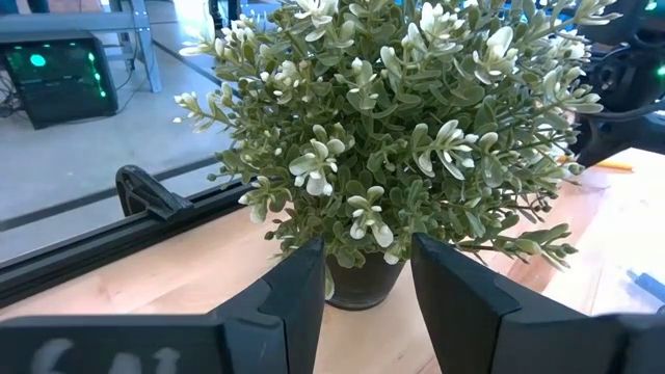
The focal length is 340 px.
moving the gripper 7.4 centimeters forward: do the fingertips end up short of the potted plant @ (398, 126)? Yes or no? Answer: No.
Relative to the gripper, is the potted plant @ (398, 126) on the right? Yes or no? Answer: Yes.
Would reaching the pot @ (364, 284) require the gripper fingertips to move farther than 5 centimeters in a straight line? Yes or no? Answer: Yes.
